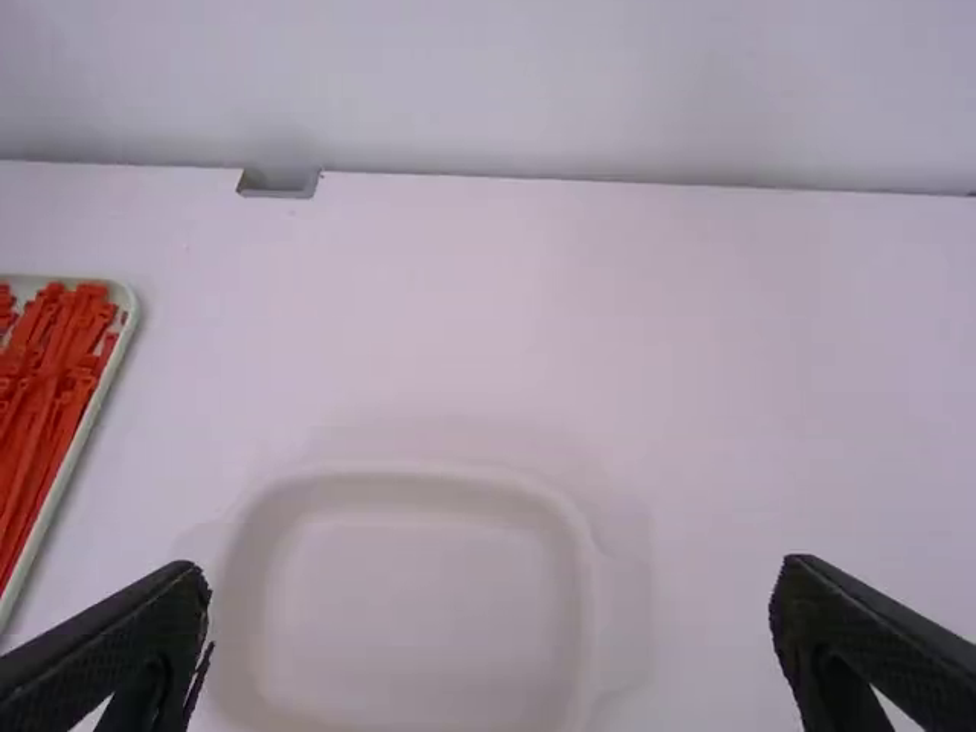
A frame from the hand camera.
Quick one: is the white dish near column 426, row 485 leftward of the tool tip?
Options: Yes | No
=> Yes
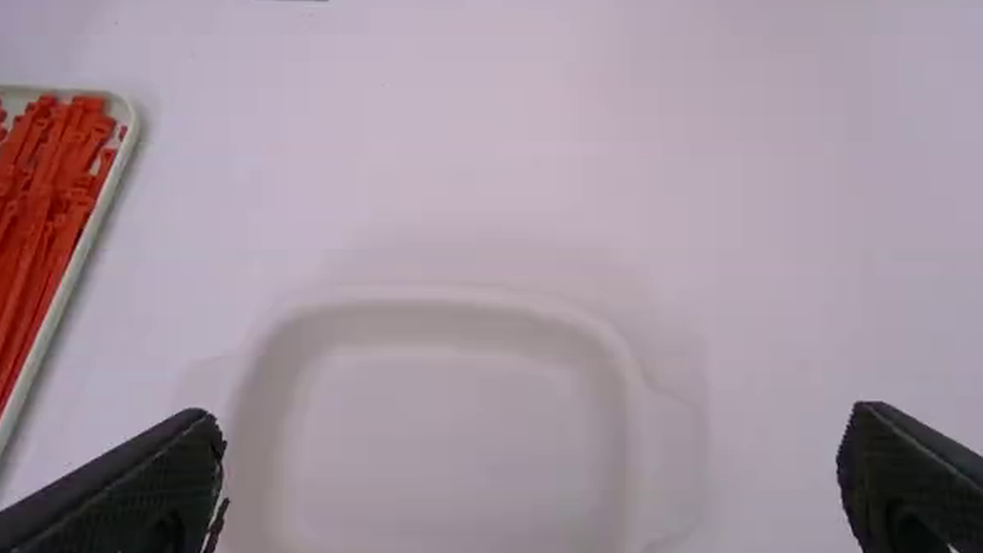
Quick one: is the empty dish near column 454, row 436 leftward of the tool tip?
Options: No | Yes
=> Yes
